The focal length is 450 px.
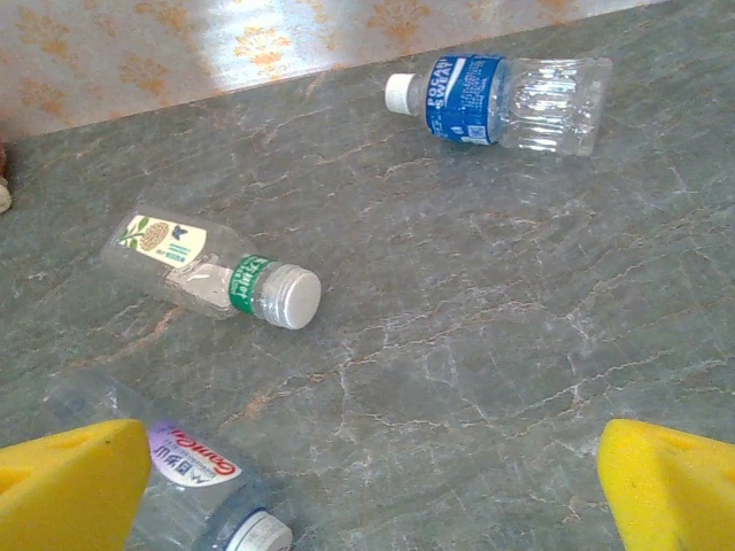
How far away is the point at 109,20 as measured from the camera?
439 mm

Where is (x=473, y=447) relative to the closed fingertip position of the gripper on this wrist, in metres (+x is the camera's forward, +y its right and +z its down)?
(0.154, 0.056, 0.062)

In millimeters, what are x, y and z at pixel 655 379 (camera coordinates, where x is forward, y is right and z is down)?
(241, 153, 58)

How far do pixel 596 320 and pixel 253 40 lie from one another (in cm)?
40.8

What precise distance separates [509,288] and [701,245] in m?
0.118

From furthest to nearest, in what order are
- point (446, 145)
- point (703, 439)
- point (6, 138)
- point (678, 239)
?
point (6, 138), point (446, 145), point (678, 239), point (703, 439)

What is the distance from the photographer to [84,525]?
0.074 meters

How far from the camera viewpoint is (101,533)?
7.8 cm

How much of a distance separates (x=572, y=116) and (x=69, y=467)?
0.316 metres

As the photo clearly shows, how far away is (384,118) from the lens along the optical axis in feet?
1.330

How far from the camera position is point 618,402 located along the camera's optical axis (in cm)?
24.0

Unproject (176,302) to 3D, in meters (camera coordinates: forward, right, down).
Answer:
(0.335, -0.147, 0.023)

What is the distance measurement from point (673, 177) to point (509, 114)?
0.388ft

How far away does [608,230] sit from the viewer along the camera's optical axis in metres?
0.293

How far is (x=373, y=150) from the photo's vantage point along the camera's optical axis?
0.387 meters

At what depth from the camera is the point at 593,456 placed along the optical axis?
0.757ft

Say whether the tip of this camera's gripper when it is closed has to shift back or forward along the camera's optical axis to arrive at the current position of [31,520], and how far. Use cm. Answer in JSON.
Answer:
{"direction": "back", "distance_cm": 3.0}

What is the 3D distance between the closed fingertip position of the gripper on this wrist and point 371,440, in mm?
181

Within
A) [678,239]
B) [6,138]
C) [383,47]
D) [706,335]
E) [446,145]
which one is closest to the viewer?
[706,335]

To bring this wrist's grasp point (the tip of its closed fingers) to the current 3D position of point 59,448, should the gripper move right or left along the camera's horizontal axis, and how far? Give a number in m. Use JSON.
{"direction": "left", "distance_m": 0.054}

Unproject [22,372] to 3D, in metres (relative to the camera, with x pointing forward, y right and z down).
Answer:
(0.360, -0.283, 0.082)

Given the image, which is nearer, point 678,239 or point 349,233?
point 678,239

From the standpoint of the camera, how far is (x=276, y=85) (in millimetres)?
476

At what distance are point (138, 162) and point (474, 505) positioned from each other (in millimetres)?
449

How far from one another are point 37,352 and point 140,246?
0.152 meters

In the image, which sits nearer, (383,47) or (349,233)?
(349,233)

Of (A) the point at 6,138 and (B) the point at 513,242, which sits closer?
(B) the point at 513,242
